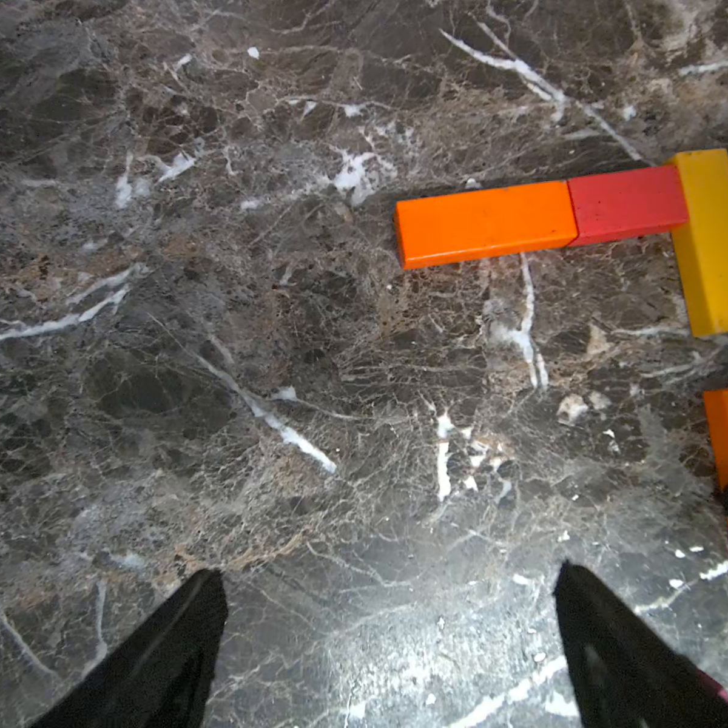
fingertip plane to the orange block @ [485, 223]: 146 millimeters
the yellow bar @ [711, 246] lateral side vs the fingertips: Right
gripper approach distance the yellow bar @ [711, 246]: 148 millimeters
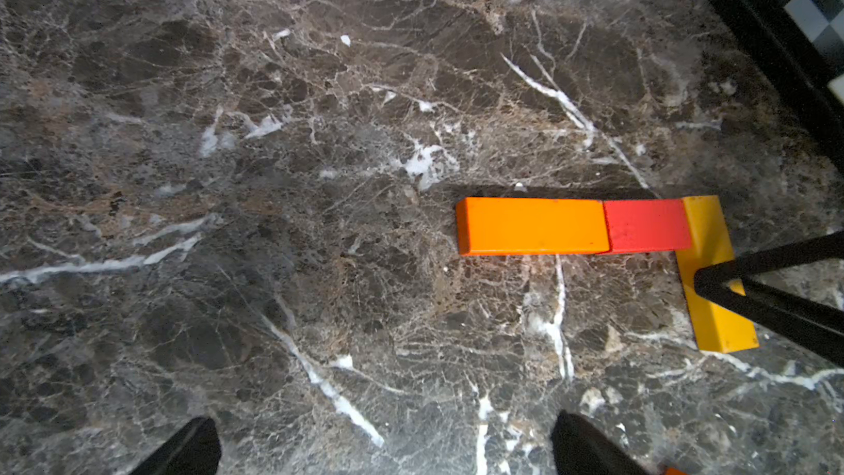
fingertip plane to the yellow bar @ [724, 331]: 98 millimeters
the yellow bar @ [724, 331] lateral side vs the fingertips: Right
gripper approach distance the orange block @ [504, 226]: 111 millimeters
